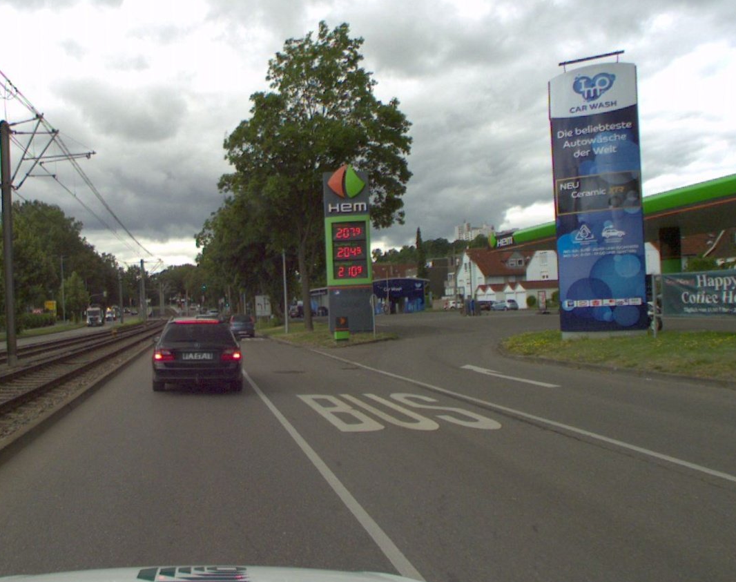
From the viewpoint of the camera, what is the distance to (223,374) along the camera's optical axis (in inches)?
469

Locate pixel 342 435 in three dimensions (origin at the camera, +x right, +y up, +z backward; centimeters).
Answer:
(-38, -173, -830)

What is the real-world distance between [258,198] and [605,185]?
57.6ft

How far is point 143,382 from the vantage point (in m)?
14.1

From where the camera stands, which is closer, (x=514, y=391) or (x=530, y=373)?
(x=514, y=391)

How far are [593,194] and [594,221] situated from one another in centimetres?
75

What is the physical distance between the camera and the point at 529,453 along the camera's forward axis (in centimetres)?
766

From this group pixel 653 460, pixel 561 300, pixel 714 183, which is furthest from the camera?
pixel 714 183

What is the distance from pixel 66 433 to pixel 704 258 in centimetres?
7593

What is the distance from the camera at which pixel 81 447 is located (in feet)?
22.8

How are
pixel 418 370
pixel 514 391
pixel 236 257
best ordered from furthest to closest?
pixel 236 257 > pixel 418 370 > pixel 514 391

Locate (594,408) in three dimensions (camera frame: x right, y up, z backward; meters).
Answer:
(3.01, -1.67, -10.80)

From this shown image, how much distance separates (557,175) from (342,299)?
42.5 feet

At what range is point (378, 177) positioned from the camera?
3619cm

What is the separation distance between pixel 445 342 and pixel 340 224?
860 cm

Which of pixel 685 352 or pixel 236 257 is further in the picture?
pixel 236 257

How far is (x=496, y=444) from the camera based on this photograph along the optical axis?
8.05m

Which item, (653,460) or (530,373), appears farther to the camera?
(530,373)

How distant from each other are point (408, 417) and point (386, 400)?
1.84 metres

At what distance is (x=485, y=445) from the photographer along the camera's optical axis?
8017mm

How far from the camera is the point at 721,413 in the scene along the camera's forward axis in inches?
400

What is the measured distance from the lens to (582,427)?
30.4 feet

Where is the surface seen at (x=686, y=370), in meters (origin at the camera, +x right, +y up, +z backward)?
(5.36, -1.43, -13.98)
